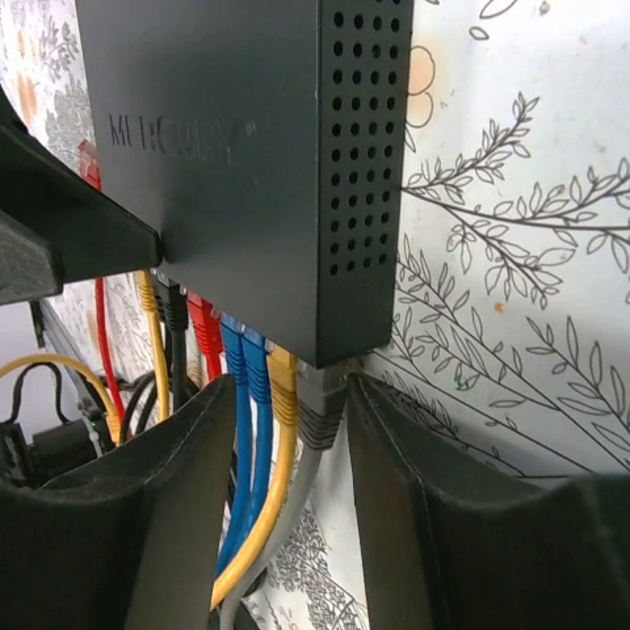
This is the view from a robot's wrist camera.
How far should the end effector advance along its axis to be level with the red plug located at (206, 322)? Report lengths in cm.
4.4 cm
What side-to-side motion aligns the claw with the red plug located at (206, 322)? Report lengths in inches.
left 1.3 in
